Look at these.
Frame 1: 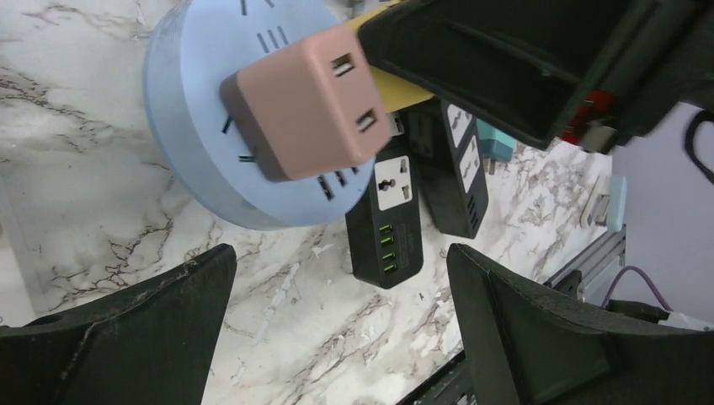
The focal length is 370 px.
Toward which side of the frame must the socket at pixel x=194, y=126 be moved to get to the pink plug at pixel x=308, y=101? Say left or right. right
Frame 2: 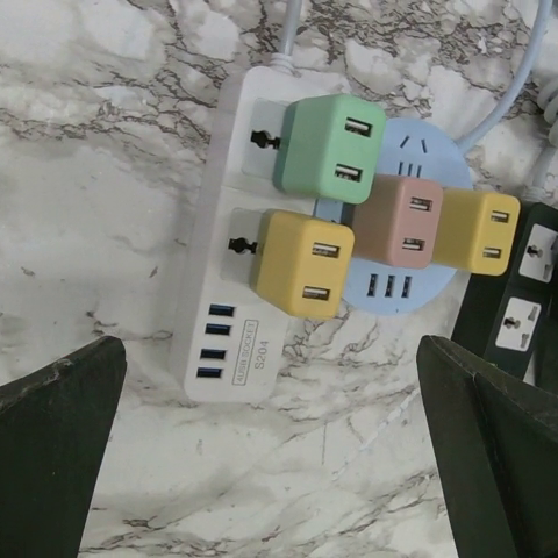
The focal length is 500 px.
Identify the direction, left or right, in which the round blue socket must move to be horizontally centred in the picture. left
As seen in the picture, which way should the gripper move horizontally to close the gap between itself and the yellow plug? right
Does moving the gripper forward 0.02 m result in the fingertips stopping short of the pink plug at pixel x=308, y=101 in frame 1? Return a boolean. false
